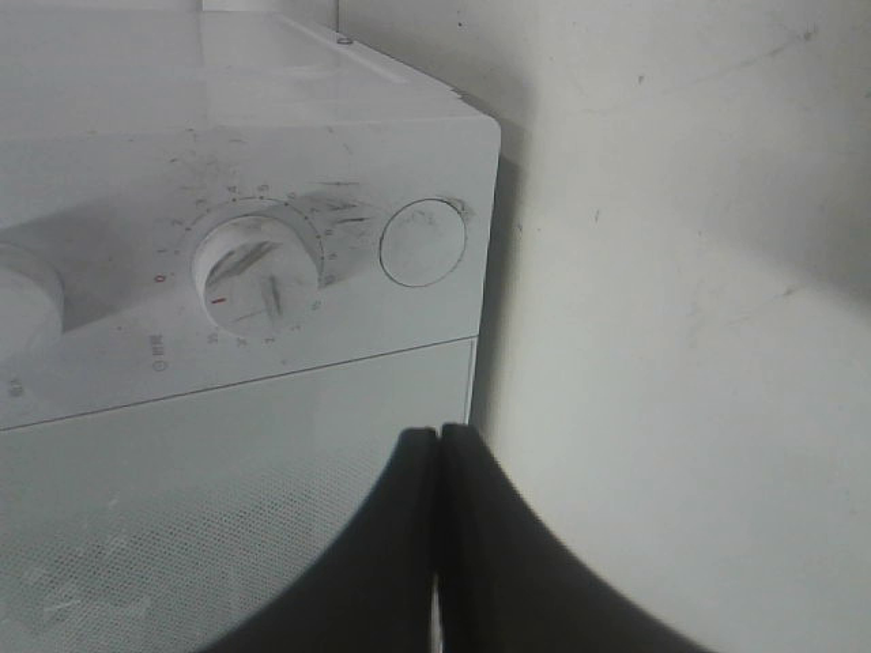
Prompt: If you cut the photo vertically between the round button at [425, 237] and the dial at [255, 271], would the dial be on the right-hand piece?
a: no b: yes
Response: a

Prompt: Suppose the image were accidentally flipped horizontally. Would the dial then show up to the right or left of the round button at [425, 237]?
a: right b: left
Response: a

